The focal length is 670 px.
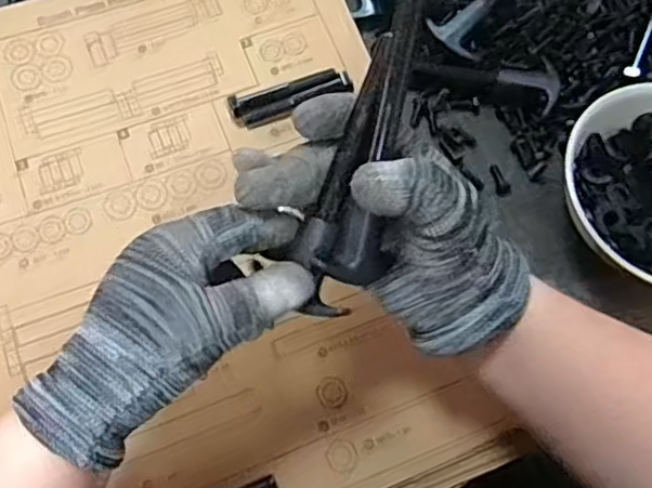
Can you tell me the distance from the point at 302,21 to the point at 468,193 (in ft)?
0.75

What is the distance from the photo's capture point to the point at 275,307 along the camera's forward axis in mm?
278

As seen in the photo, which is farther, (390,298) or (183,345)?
(390,298)

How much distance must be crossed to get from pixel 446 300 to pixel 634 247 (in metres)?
0.17

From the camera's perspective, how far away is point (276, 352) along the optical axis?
0.40m

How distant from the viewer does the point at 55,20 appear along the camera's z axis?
44.3 cm

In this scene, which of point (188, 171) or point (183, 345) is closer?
point (183, 345)

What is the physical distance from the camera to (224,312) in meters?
0.27

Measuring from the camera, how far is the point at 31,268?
0.39 m

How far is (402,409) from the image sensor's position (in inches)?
15.41

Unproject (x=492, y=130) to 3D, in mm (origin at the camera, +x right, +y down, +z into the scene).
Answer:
(117, -83, 480)

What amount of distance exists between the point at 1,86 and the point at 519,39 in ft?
1.19

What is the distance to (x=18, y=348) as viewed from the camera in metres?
0.38

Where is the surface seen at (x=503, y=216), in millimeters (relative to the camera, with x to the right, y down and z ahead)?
(119, -20, 465)

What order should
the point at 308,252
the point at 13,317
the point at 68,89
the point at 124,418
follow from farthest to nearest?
the point at 68,89
the point at 13,317
the point at 308,252
the point at 124,418

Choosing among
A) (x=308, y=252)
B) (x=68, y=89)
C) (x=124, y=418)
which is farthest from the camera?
(x=68, y=89)

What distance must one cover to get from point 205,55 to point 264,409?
9.30 inches

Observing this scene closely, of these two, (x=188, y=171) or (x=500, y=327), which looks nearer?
(x=500, y=327)

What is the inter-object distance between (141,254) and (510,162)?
29.3cm

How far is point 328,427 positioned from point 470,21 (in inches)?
11.64

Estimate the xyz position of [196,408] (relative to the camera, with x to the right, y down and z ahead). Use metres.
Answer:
(-0.074, 0.091, 0.383)

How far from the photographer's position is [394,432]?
15.30 inches

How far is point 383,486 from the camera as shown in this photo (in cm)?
38.0
